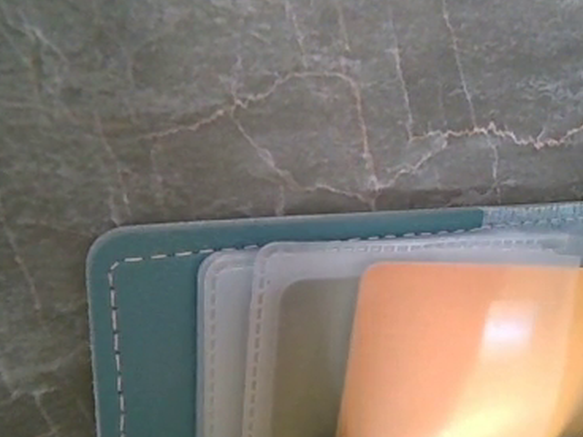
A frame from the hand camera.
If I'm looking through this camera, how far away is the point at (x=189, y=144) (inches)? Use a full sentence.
From the lens, the point at (x=189, y=144) is about 3.1 inches away.
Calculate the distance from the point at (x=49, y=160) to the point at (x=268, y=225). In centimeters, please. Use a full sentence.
The real-world distance between the point at (x=49, y=160) and the point at (x=268, y=225) is approximately 2.8 centimeters.
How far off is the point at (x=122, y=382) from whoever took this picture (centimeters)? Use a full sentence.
In this image, the depth of the point at (x=122, y=382) is roughly 8.3 centimeters.
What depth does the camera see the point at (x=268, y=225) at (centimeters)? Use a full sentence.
The distance between the lens and the point at (x=268, y=225) is 8.4 centimeters.
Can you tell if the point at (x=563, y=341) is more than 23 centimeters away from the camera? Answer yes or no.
No
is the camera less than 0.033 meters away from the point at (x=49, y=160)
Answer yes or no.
No
